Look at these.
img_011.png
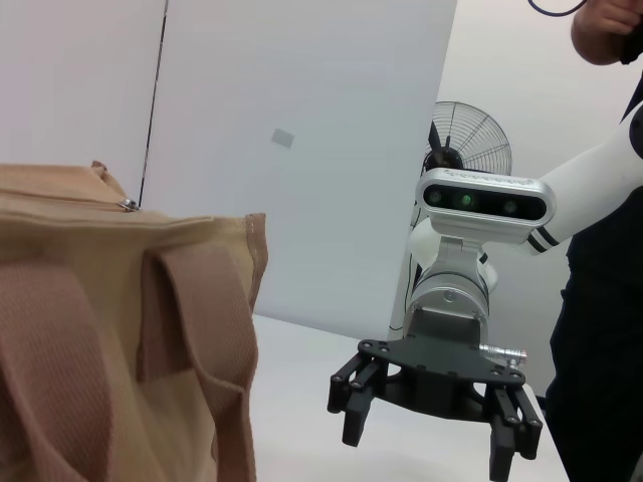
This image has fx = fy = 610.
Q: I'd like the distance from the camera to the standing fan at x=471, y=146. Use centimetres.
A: 263.6 cm
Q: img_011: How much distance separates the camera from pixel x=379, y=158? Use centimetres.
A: 90.9 cm
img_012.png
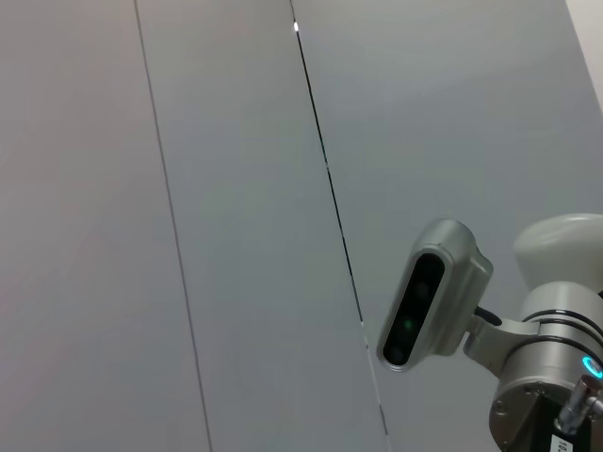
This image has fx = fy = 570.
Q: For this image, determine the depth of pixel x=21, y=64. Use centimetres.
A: 44.8 cm
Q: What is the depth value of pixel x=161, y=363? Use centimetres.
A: 50.3 cm
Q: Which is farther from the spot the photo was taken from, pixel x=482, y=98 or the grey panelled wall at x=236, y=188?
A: pixel x=482, y=98
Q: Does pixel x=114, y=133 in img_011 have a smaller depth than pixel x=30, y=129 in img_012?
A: nope
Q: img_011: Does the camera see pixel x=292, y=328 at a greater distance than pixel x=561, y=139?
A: nope
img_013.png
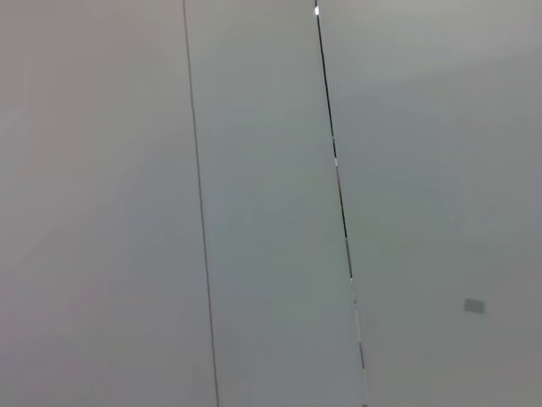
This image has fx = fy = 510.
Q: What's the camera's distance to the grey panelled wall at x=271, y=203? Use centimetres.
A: 74.4 cm
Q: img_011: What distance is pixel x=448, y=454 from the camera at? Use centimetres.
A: 63.3 cm
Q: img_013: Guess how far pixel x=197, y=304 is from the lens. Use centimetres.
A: 57.0 cm
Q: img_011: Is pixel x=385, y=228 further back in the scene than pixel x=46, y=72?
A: yep
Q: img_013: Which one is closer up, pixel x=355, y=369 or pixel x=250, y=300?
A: pixel x=250, y=300
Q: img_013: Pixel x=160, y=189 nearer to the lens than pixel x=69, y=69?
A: nope
